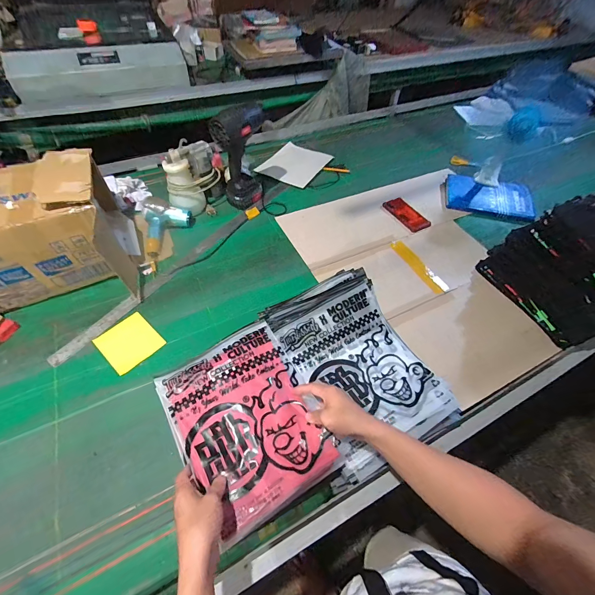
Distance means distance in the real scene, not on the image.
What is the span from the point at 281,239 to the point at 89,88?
1390 millimetres

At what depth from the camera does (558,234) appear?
0.712 metres

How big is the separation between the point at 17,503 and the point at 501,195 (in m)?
1.459

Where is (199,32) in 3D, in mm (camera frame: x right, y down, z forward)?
(-610, -1643, 1885)

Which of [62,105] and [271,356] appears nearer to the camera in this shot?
[271,356]

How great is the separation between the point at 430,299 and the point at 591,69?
187.1 centimetres

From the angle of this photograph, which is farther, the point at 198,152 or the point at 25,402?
the point at 198,152

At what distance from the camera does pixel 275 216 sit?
989 mm

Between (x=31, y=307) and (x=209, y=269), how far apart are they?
433mm

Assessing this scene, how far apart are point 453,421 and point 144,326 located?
710 millimetres

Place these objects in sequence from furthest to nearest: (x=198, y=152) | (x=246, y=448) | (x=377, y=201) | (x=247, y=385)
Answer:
(x=377, y=201), (x=198, y=152), (x=247, y=385), (x=246, y=448)

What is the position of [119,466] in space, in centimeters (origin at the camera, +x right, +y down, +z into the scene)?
(-32.7, 31.2, 55.9)

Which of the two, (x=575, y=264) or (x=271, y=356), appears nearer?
(x=271, y=356)

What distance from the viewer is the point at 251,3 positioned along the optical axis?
182.8cm

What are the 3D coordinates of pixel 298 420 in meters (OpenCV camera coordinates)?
(0.002, 0.221, 0.547)

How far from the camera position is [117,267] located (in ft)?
2.237

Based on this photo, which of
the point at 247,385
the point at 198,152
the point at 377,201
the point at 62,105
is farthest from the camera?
the point at 62,105

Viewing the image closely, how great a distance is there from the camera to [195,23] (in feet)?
6.350

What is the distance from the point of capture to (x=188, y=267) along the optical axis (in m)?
0.860

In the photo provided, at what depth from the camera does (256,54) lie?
1.624m

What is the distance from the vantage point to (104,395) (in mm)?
629

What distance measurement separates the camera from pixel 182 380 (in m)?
0.575

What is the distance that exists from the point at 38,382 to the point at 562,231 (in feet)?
3.970
